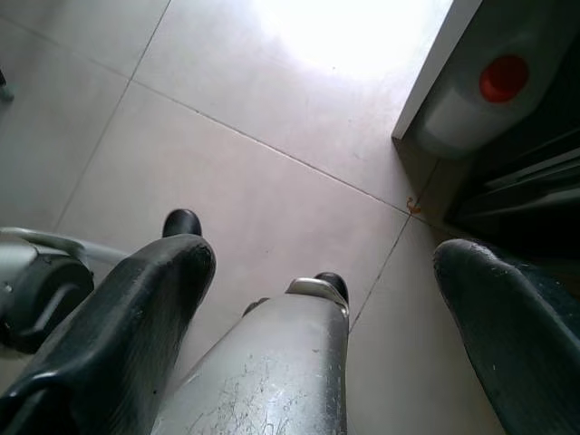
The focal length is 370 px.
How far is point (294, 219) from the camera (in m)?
0.669
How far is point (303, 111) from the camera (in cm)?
67.0
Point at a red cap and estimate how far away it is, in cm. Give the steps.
Position in the image: (493, 91)
Edge pixels: (489, 64), (518, 93)
Size in the image = √((518 - 489)² + (93 - 64)²) = 41 px
Real size ≈ 4.8 cm
Distance from the camera = focal length · real size / size in the image = 370 · 4.8 / 41 = 43.3 cm
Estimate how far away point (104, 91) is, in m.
0.716
